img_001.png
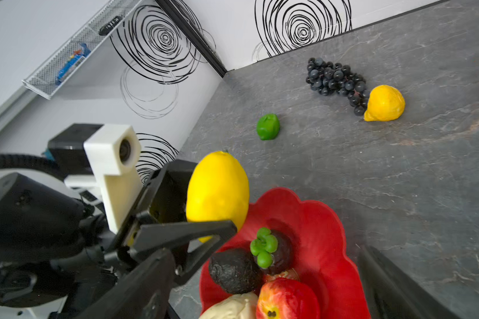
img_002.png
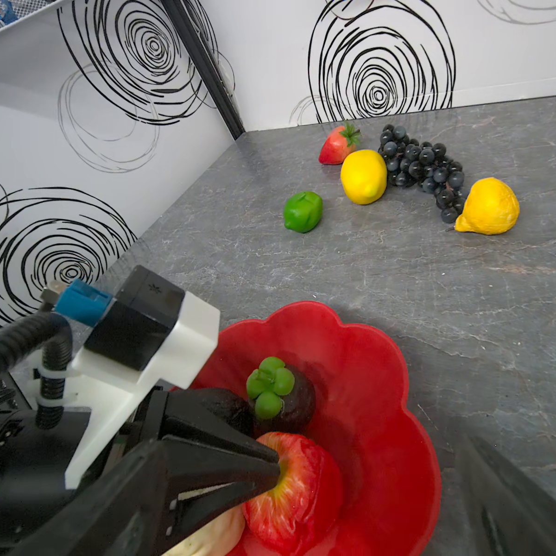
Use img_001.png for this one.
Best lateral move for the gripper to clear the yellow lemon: left.
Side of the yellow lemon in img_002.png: right.
